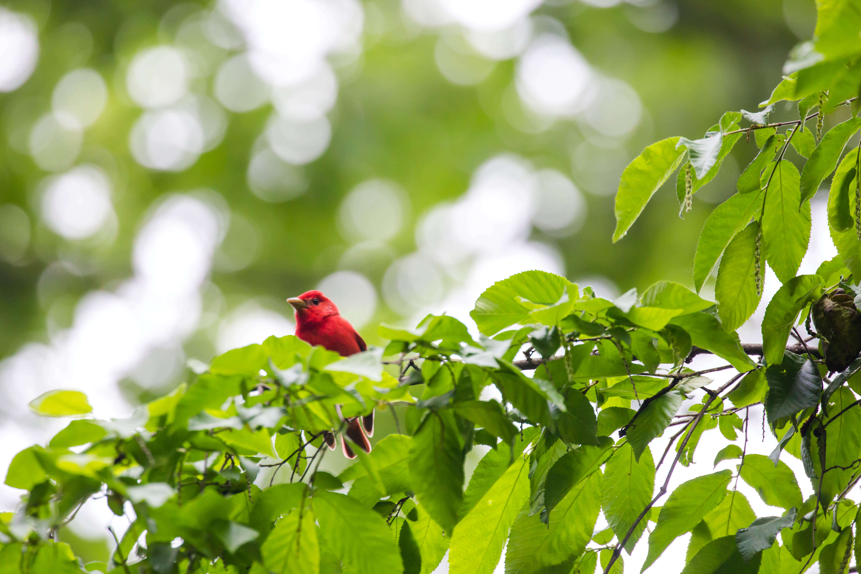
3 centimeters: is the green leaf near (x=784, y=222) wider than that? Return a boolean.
true
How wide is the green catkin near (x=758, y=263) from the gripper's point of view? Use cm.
roughly 0.6 centimeters
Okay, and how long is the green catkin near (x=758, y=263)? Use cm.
roughly 5.7 centimeters
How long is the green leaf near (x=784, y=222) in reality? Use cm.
roughly 11.3 centimeters
